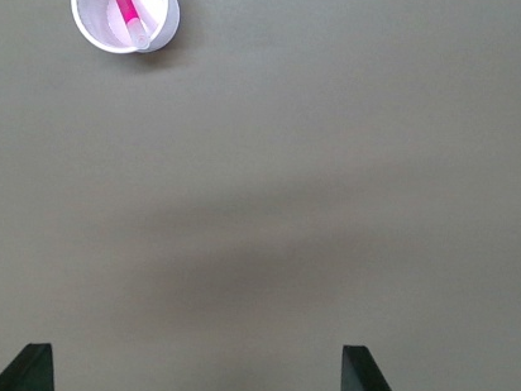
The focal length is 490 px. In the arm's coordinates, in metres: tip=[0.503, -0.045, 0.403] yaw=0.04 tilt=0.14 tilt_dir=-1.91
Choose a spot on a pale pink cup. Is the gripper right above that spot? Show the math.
Pale pink cup: at (92, 9)
Where the gripper would land: (238, 149)
Gap right in the image ≈ -0.142 m
Gap up in the image ≈ 0.153 m
Image right, in the arm's axes = (cos(yaw), sin(yaw)) = (cos(0.04), sin(0.04)) = (0.999, 0.040)
Image up, in the arm's axes = (-sin(yaw), cos(yaw)) = (-0.040, 0.999)
Move = gap right · image right + gap up · image up = -0.142 · (0.999, 0.040) + 0.153 · (-0.040, 0.999) = (-0.148, 0.147) m
New position = tip + move = (0.503, -0.045) + (-0.148, 0.147) = (0.355, 0.102) m
Length of the move = √((-0.148)² + 0.147²) = 0.209 m
Lined up (within 0.02 m)? 0.209 ≥ 0.02, so no
